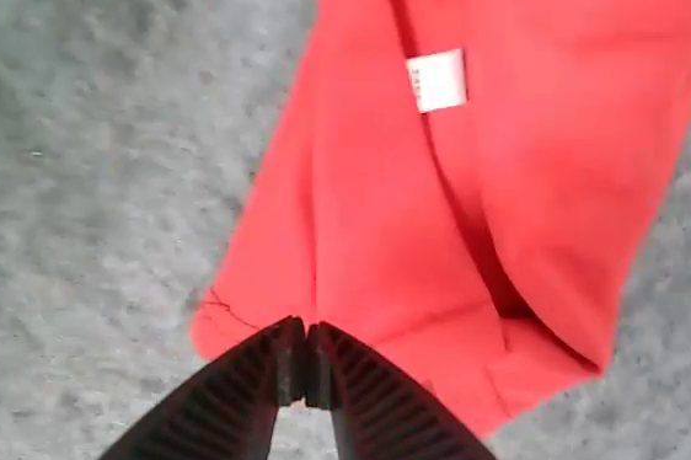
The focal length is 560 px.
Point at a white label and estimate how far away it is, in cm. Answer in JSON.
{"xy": [438, 79], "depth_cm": 17.0}
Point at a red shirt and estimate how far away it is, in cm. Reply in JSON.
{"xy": [472, 197], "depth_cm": 18.3}
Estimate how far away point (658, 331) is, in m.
0.194
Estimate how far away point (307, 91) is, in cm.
16.8
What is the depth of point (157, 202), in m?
0.178
